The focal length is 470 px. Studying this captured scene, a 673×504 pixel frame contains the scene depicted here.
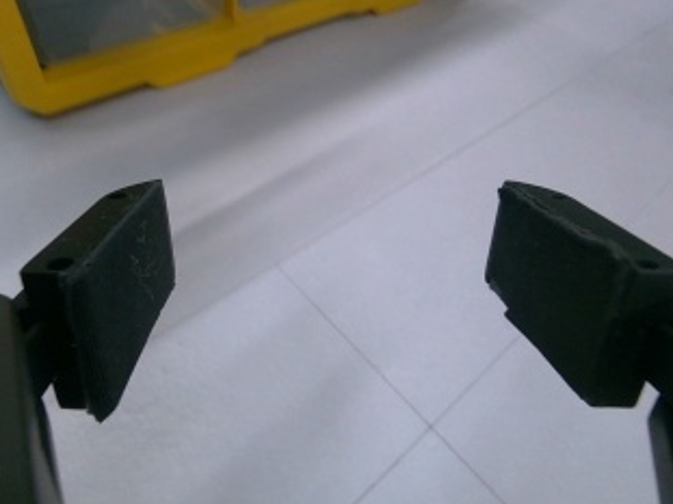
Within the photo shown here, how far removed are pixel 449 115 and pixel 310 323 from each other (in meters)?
0.179

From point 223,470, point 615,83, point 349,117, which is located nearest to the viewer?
point 223,470

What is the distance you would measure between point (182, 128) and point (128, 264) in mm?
189

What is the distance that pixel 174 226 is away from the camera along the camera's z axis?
0.703ft

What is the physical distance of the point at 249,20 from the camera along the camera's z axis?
0.292m

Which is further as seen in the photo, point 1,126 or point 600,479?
point 1,126

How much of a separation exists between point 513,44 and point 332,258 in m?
0.268

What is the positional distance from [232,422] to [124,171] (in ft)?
0.458

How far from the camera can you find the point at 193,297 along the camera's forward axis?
192mm

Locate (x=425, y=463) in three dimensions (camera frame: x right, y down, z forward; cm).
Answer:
(3.1, 7.5, 16.8)

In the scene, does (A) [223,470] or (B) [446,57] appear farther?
(B) [446,57]

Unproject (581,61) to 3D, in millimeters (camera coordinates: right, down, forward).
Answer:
(187, -146, 375)

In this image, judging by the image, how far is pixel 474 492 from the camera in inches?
6.52

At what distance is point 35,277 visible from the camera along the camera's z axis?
0.070 meters

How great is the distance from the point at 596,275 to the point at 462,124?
23.3 cm

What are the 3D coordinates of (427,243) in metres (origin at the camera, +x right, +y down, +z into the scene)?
(0.044, -0.004, 0.233)

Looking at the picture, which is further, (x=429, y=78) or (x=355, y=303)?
(x=429, y=78)

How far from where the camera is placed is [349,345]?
0.191 metres

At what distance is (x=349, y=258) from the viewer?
0.219 metres

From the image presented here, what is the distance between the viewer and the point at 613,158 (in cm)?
30.2

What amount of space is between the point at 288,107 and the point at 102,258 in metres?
0.225

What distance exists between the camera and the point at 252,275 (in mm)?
204

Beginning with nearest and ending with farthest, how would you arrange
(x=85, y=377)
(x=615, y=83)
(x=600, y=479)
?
1. (x=85, y=377)
2. (x=600, y=479)
3. (x=615, y=83)
